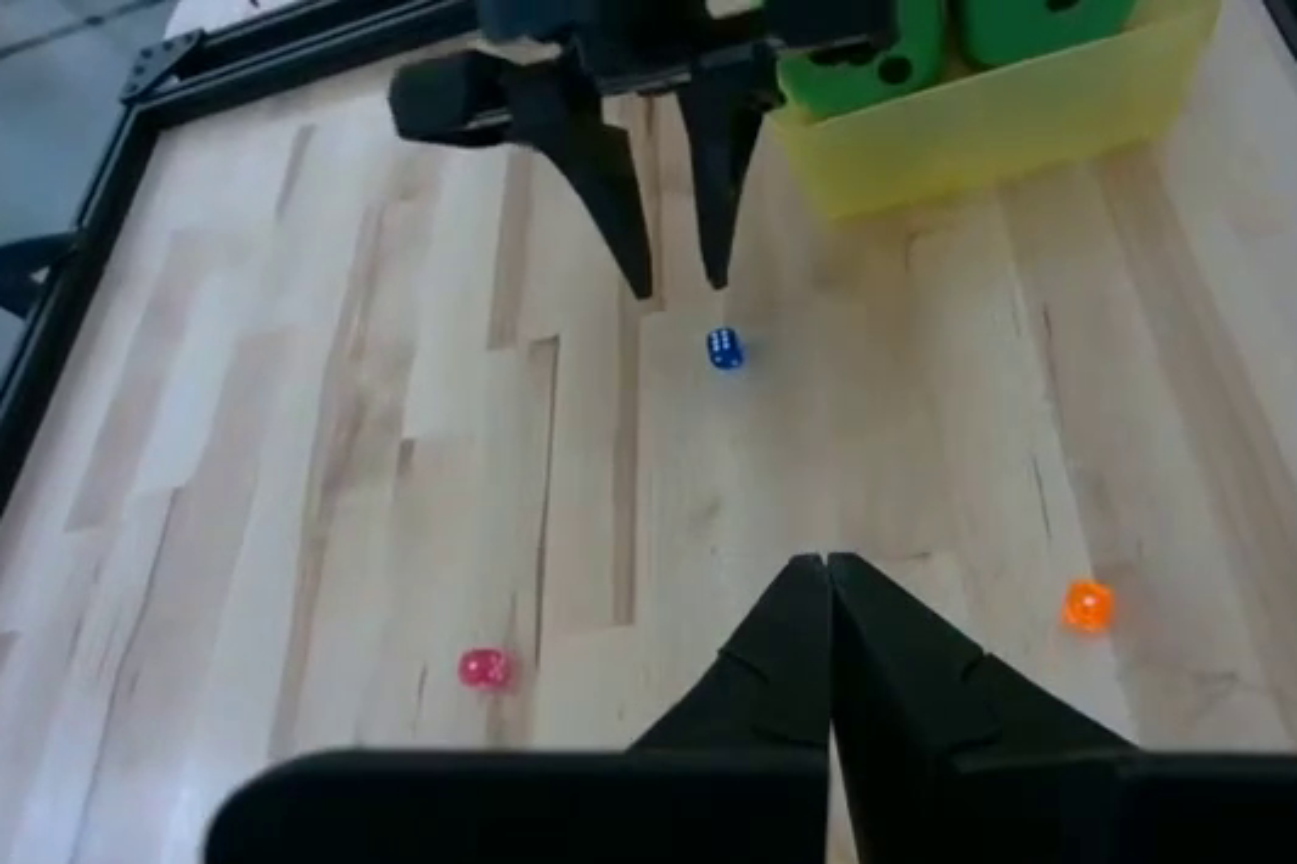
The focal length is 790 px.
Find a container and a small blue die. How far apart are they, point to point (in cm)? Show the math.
Container: at (1050, 110), depth ~ 33.3 cm
Small blue die: at (726, 354), depth ~ 35.8 cm
Difference across the image ~ 17.1 cm
Depth difference = 35.8 - 33.3 = 2.5 cm
Distance = sqrt(difference across the image**2 + depth difference**2) = sqrt(17.1**2 + 2.5**2) = 17.3 cm
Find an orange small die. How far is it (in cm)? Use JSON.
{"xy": [1086, 604], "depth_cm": 26.8}
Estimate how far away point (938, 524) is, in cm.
30.7
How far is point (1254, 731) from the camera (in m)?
0.249
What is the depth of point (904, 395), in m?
0.335
